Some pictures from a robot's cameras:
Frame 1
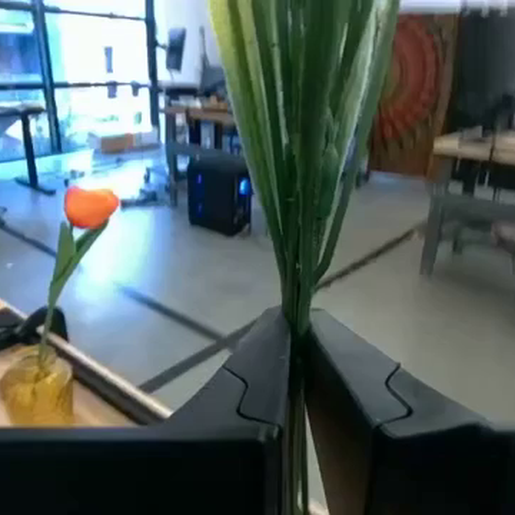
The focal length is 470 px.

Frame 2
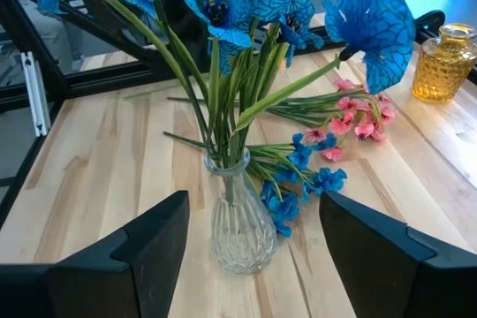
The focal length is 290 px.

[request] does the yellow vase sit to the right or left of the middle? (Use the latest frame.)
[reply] Right
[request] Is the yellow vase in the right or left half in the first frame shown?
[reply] Left
